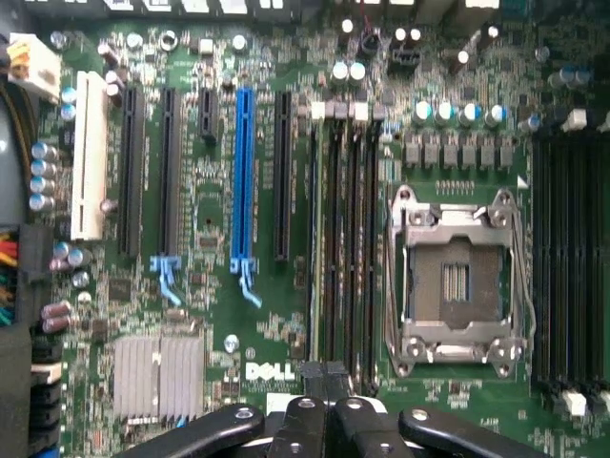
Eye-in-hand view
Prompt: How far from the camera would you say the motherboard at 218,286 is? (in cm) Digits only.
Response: 20.5

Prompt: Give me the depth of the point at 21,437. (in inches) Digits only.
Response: 6.8

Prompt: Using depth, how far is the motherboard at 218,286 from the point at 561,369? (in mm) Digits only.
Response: 193

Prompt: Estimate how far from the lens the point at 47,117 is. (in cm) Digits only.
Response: 20.6

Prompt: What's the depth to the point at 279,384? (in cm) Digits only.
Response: 20.4

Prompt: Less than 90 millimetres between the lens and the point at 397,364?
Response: no

